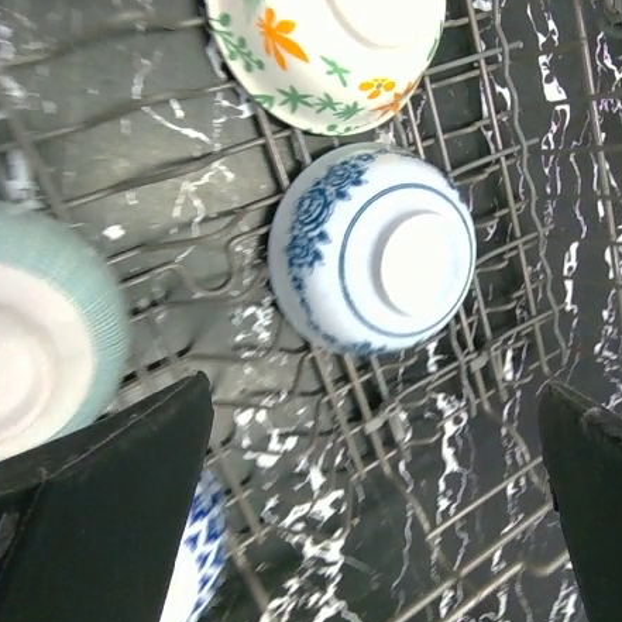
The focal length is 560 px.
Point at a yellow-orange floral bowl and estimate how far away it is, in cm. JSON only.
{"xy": [330, 51], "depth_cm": 22.9}
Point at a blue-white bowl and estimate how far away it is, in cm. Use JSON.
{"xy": [33, 326], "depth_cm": 18.4}
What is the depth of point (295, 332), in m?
0.31
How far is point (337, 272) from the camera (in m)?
0.26
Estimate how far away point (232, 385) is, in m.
0.30
